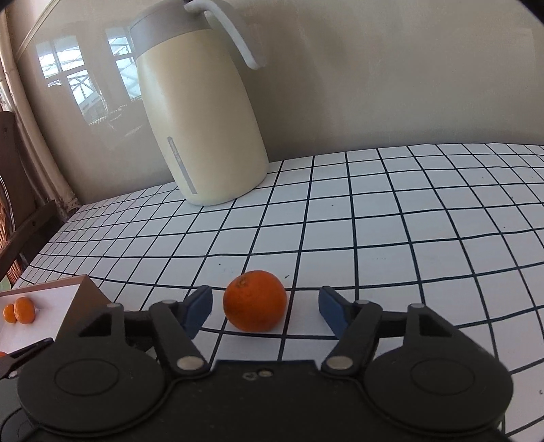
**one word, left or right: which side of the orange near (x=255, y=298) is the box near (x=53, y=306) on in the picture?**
Left.

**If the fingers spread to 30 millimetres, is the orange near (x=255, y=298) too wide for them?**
Yes.

